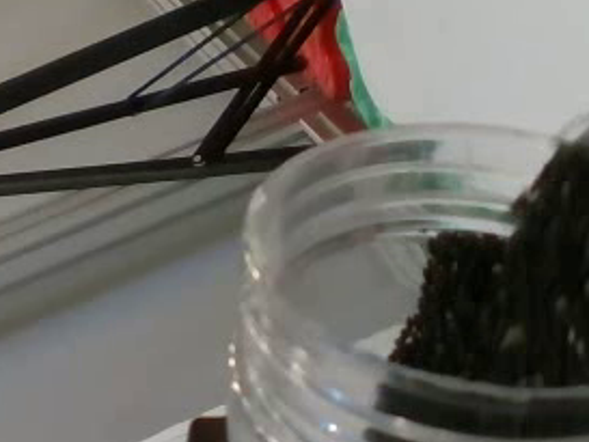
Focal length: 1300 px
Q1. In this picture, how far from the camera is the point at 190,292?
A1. 115.4 cm

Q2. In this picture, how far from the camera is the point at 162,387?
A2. 104.7 cm

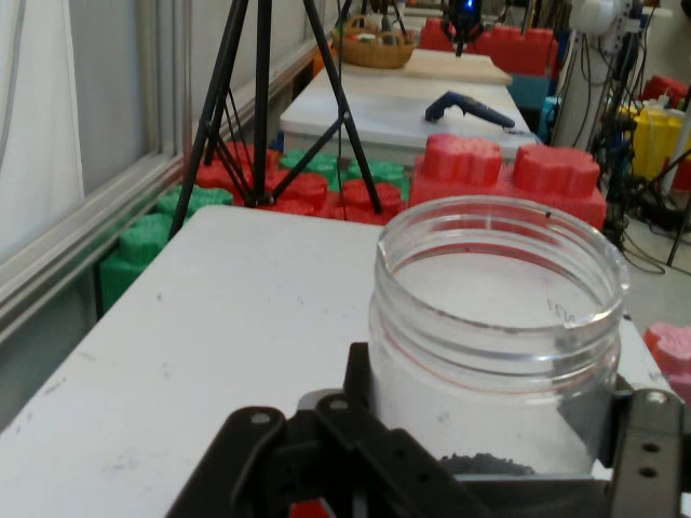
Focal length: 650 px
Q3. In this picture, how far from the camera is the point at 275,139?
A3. 206.0 cm

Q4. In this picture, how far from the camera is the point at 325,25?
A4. 324.1 cm

